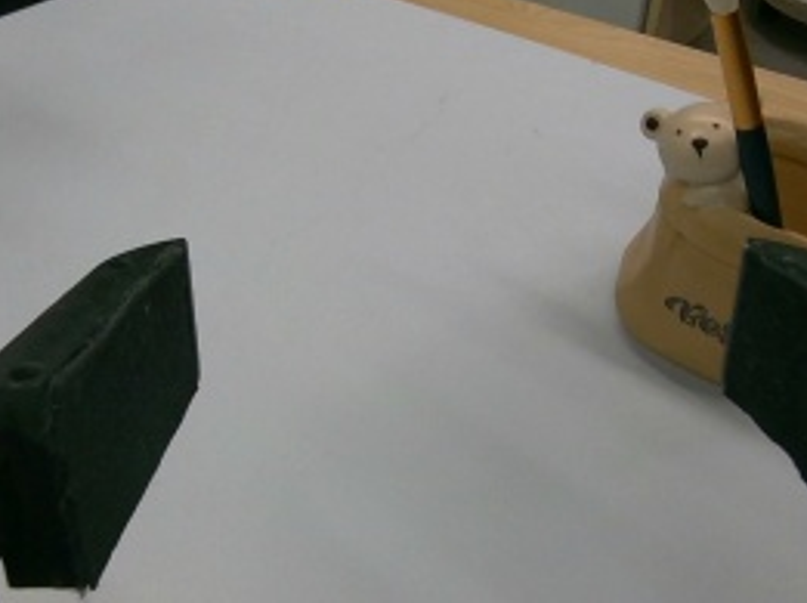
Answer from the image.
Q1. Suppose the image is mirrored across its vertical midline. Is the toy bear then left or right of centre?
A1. left

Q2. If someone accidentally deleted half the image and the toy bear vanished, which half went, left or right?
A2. right

